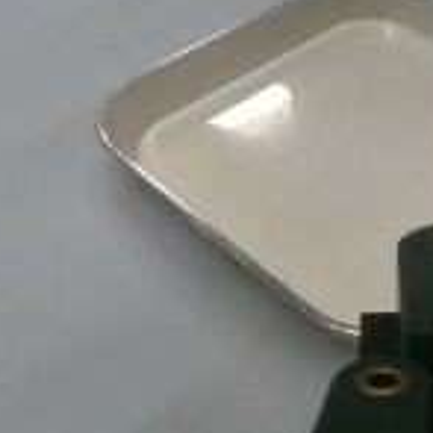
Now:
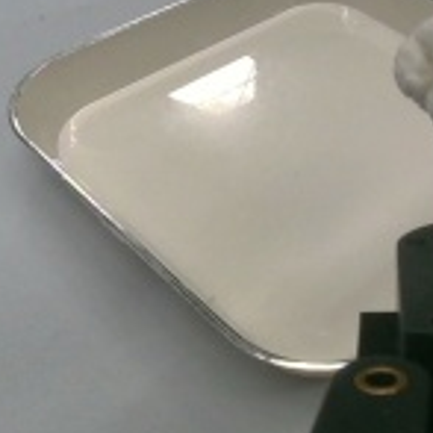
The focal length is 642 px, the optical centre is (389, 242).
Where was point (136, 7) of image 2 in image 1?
[198, 32]
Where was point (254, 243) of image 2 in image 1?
[318, 232]
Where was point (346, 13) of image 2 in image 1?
[388, 27]
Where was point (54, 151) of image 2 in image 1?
[136, 159]
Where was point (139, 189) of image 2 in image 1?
[212, 190]
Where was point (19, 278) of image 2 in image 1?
[112, 270]
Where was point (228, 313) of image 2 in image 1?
[298, 294]
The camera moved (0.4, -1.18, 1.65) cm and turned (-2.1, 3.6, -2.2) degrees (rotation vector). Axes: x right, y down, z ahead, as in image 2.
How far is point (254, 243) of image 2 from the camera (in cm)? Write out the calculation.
In image 1: (318, 232)
Lens distortion: small
Without the rotation = (318, 232) rotated by (2.1, -3.6, 2.2) degrees = (278, 205)
Disparity in y = 205 - 243 = -38 px
Pixels from centre = 205 - 242 = -37 px
Depth = (focal length × move down - pixels from centre × move ahead) / disparity = (642 × (-1.18) - (-37) × 1.65) / (-38) = (-757.56 - (-61.05)) / (-38) = -696.51 / (-38) = 18.3 cm
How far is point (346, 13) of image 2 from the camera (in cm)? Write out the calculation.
In image 1: (388, 27)
Lens distortion: small
Without the rotation = (388, 27) rotated by (2.1, -3.6, 2.2) degrees = (356, -1)
Disparity in y = -1 - 13 = -14 px
Pixels from centre = -1 - 242 = -243 px
Depth = (focal length × move down - pixels from centre × move ahead) / disparity = (642 × (-1.18) - (-243) × 1.65) / (-14) = (-757.56 - (-400.95)) / (-14) = -356.61 / (-14) = 25.5 cm
